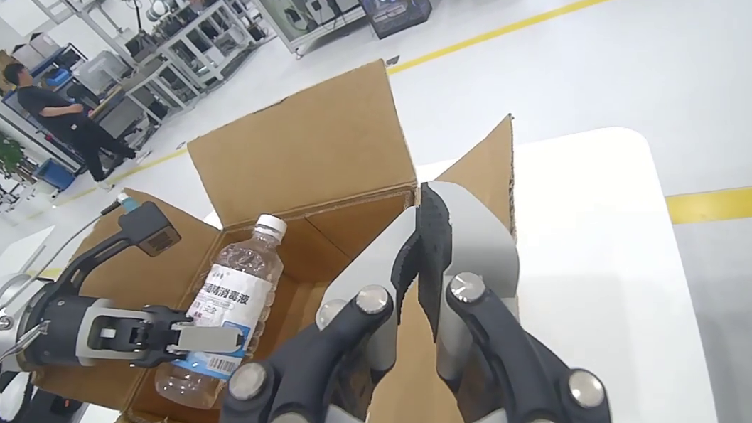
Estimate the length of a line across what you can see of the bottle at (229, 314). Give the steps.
Real size ~ 18.3 cm
Edges: (182, 404), (280, 219)
Apparent size = sqrt((280 - 182)**2 + (404 - 219)**2) = 209 px
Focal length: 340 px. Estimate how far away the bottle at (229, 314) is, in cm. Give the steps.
Distance from the camera = focal length * real size / apparent size = 340 * 18.3 / 209 = 29.8 cm
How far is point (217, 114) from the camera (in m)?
3.532
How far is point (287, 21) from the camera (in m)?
3.226
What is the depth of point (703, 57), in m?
1.274
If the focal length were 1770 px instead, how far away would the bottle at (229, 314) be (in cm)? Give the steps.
Distance from the camera = focal length * real size / apparent size = 1770 * 18.3 / 209 = 155.0 cm
